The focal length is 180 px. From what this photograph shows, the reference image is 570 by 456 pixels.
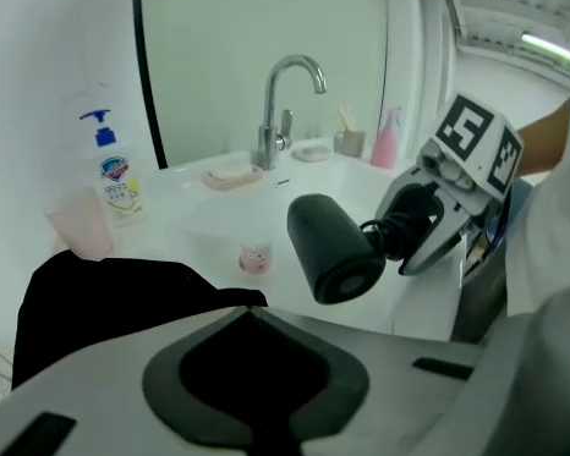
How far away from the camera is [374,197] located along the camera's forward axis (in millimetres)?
581

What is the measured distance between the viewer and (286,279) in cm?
35.6

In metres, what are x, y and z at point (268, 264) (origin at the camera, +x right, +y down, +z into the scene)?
(-0.030, 0.068, 0.340)

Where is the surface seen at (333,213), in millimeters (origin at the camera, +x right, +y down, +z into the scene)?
(50, -15, 194)

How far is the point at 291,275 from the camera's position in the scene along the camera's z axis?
14.44 inches

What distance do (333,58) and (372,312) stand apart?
3.267 ft

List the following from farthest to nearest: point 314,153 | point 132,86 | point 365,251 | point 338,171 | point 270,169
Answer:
point 338,171 → point 314,153 → point 270,169 → point 132,86 → point 365,251

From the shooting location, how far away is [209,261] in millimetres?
328

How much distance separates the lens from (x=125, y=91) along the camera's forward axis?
0.207 metres

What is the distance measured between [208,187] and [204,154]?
8.99 inches

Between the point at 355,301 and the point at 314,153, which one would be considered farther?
the point at 314,153

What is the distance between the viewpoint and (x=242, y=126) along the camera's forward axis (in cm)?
55.3

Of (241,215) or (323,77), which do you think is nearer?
(323,77)

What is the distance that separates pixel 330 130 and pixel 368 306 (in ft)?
2.727

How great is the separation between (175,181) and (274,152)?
0.831 ft

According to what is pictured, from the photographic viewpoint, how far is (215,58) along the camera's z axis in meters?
0.387

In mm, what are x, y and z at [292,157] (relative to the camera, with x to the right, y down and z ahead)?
(29, -217, 548)

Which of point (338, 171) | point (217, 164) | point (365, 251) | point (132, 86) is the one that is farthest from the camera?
point (338, 171)

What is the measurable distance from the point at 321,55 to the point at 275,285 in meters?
0.909

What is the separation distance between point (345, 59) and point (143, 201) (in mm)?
1081

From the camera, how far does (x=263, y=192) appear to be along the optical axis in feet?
1.380

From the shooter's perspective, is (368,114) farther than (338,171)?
Yes

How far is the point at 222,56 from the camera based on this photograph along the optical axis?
0.395m
